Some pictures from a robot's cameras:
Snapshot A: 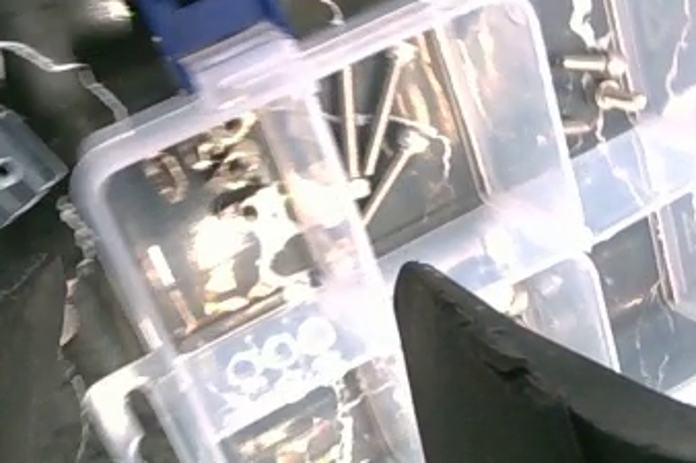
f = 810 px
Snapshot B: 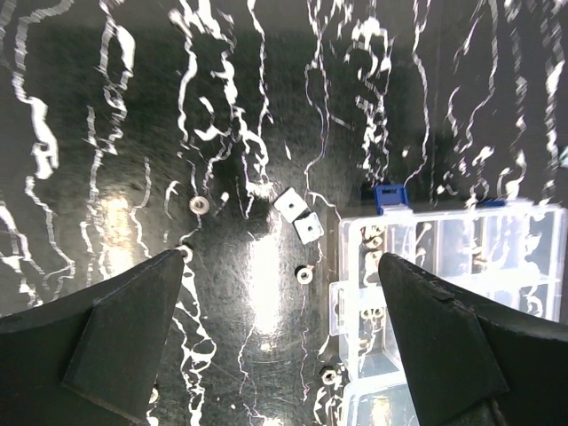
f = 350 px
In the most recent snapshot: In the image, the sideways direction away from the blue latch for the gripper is left.
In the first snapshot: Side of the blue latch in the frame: left.
